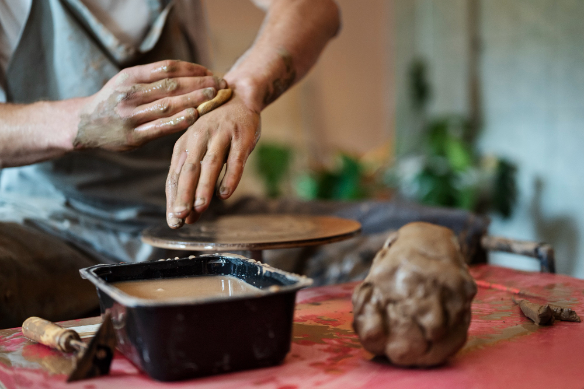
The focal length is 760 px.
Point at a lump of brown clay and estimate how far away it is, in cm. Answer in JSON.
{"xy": [416, 298], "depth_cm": 60.5}
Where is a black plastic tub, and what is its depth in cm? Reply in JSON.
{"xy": [200, 319], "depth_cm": 59.5}
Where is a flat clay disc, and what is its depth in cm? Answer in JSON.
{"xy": [252, 233], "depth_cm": 92.5}
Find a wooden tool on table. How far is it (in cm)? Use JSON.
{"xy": [72, 343], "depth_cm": 65.9}
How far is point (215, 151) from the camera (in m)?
0.757
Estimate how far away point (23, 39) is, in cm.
104.5
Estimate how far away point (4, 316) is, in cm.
90.2
